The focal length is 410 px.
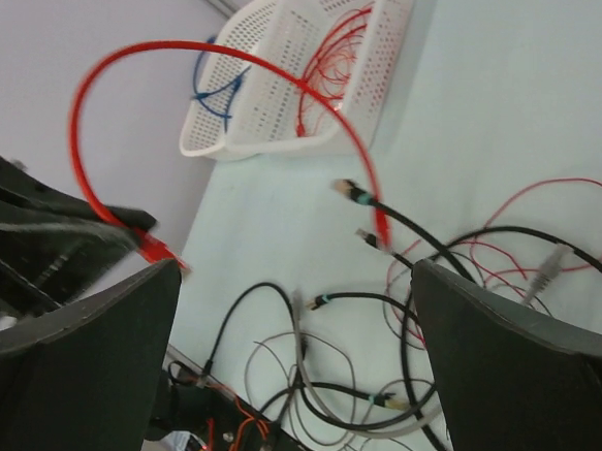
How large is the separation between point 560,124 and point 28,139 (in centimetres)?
79.7

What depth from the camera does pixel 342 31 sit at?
2.313 feet

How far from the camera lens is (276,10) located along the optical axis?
704 millimetres

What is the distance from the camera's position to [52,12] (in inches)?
27.55

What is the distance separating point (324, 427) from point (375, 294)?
0.167m

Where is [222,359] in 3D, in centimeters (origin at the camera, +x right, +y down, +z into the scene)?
(-12.6, 21.6, 64.8)

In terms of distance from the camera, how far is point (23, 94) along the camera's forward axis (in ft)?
2.247

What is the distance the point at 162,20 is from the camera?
829 millimetres

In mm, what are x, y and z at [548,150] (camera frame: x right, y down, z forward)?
(247, -75, 400)

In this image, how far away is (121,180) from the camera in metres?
0.809

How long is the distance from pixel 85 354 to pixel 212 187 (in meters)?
0.799

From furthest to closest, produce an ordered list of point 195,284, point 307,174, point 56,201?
point 195,284, point 307,174, point 56,201

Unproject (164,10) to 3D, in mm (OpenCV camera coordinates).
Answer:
(-285, -448, 828)

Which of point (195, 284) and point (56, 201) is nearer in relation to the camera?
point (56, 201)

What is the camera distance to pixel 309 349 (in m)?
0.531

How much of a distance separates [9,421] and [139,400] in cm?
5.3

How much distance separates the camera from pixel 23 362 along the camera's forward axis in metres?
0.065

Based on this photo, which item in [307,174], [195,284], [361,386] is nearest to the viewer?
[361,386]

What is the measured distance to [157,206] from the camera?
86.4cm

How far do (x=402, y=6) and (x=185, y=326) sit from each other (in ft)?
2.122

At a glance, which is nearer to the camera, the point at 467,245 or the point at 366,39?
the point at 467,245

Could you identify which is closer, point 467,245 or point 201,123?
point 467,245

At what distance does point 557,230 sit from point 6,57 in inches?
33.04
